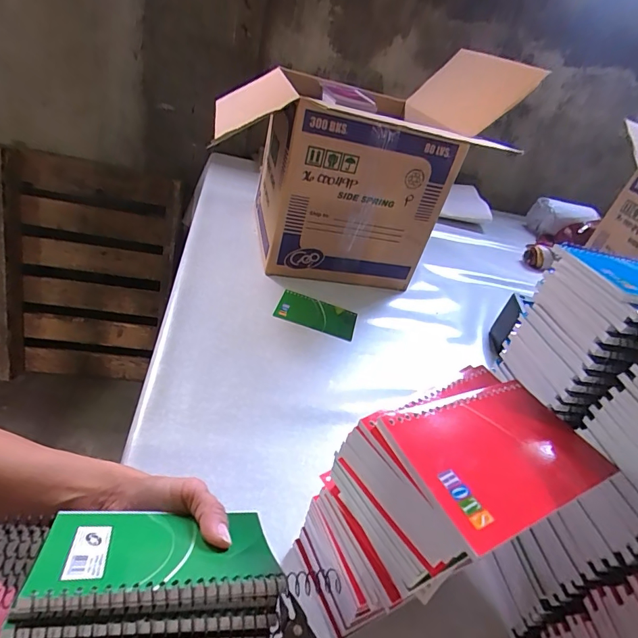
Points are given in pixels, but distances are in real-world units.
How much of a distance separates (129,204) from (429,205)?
941 millimetres

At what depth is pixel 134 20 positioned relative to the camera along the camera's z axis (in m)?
1.048

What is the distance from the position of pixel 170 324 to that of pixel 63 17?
1.014 meters

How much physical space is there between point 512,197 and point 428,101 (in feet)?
2.677

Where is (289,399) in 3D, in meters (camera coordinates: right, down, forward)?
(-0.037, 0.099, 0.511)

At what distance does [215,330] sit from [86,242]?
935 mm

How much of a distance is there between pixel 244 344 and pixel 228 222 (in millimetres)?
384

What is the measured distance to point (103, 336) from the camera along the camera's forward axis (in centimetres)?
137.3

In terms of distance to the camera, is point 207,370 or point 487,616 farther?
point 207,370

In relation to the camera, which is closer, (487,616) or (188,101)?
(487,616)

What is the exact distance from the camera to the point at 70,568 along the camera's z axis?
0.220m

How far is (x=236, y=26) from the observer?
1.022 meters

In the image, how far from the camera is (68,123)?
1.185 metres

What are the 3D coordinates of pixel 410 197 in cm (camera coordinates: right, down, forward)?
(15.2, -20.1, 68.3)

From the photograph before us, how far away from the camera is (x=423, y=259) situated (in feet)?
3.005

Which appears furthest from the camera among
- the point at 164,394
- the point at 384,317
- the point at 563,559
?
the point at 384,317

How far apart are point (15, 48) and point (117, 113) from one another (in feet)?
0.871

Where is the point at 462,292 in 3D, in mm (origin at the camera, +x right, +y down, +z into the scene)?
(296, -55, 854)

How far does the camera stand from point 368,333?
2.187ft

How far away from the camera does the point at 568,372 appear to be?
0.326 meters

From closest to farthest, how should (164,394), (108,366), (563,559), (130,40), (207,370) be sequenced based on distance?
(563,559), (164,394), (207,370), (130,40), (108,366)

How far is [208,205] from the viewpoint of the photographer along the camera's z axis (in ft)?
2.965

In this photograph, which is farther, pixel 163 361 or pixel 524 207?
pixel 524 207
